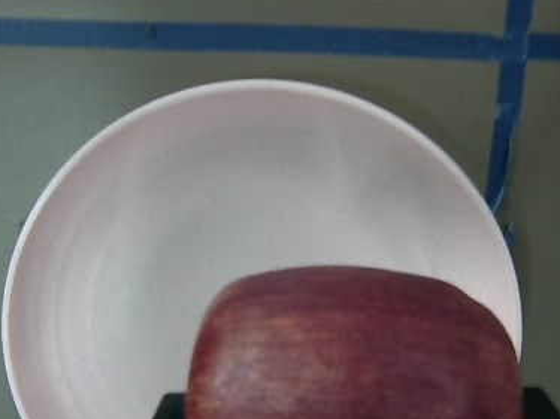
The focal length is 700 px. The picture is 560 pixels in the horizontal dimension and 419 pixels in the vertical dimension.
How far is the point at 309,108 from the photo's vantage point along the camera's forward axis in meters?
0.250

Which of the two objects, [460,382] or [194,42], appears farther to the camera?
[194,42]

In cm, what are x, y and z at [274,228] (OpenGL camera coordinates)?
(-0.2, -0.8, -27.6)

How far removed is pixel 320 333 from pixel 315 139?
0.450ft

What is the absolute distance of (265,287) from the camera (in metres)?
0.146

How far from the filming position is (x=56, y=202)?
25.5 centimetres

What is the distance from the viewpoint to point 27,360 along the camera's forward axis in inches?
10.63

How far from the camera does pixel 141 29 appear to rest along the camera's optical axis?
26.9cm

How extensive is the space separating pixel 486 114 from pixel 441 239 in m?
0.052

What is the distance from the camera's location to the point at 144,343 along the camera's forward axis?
0.285m

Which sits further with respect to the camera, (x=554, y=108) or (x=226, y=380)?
(x=554, y=108)

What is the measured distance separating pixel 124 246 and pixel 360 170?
0.317 ft

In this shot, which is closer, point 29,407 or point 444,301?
point 444,301

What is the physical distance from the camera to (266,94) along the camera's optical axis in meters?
0.247

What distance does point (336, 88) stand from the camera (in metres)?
0.271

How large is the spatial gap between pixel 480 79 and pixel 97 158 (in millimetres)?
146

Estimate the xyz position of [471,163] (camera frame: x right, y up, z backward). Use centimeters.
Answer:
(7.5, 1.8, -27.5)

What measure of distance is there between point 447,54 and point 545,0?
1.60 inches

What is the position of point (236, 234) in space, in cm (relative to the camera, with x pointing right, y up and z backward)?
(-1.7, -1.0, -27.7)

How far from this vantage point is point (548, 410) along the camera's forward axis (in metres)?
0.134

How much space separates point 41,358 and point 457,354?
19.3 cm
